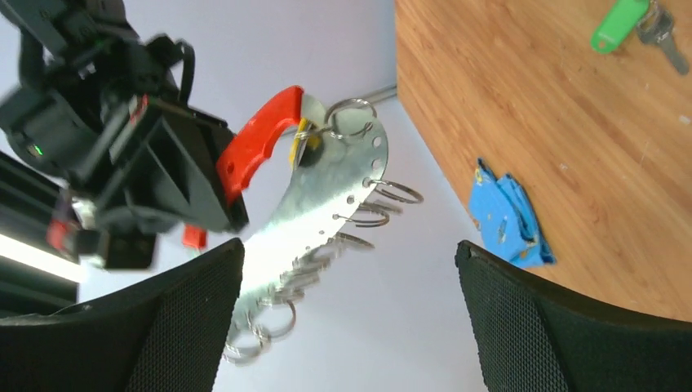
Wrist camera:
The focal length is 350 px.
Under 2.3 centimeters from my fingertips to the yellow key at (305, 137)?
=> No.
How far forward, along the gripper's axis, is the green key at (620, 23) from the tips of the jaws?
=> 8.0 inches.
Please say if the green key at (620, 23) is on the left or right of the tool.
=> Right.
